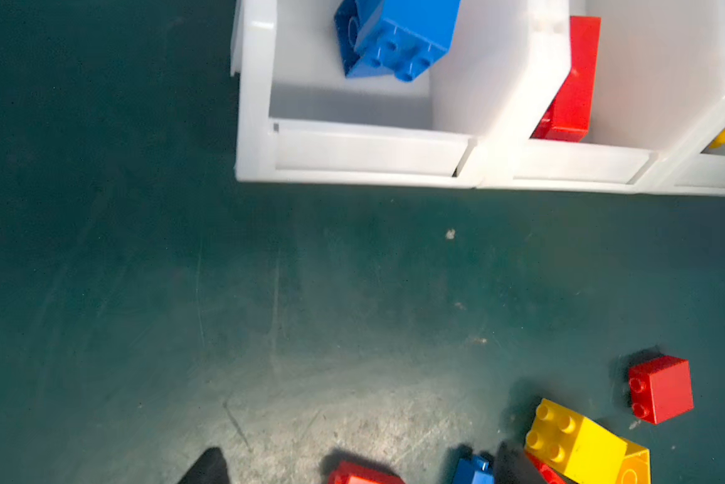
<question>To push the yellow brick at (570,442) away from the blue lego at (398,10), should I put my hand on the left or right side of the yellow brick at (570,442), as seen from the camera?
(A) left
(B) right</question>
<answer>(A)</answer>
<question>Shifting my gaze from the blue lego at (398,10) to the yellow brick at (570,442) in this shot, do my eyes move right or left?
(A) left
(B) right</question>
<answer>(B)</answer>
